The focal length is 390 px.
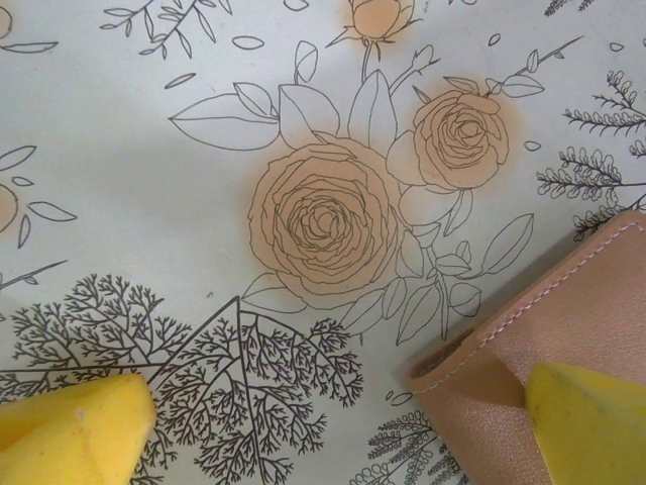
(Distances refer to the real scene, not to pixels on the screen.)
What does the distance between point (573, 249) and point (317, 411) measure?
82 millimetres

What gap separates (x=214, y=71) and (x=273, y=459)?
0.097 m

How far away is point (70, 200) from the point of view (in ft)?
0.299

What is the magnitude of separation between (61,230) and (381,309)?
0.259 feet

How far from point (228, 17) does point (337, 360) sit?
8.9 centimetres

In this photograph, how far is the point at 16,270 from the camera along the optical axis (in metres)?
0.090

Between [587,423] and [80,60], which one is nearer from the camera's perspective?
[587,423]

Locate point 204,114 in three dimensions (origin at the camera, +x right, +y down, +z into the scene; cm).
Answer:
(-2.9, -3.1, 9.5)

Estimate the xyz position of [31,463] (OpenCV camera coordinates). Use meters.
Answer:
(-0.046, 0.034, 0.060)

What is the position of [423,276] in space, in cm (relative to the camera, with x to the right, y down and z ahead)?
(2.5, 0.9, 10.2)

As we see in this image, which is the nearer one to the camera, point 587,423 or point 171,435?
point 587,423

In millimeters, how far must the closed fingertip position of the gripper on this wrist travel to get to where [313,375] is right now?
7

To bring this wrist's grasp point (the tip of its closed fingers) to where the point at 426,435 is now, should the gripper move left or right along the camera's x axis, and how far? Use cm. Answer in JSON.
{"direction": "right", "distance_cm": 2.4}

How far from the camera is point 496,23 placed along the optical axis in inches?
4.08

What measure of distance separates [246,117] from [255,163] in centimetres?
1.1

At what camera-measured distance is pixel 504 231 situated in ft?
0.343

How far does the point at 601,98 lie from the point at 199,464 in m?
0.143

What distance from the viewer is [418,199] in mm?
101

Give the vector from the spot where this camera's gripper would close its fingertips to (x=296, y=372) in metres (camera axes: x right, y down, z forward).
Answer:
(-0.009, -0.002, 0.004)

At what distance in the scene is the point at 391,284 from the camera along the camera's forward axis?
10.1 cm

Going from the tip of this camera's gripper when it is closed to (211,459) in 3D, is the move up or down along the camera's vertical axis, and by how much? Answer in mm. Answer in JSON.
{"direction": "down", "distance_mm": 19}

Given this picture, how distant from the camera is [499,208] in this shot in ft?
0.342

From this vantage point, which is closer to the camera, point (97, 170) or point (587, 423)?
point (587, 423)

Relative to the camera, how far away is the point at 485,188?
104mm

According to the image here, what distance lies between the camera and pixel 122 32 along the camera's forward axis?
0.092 metres
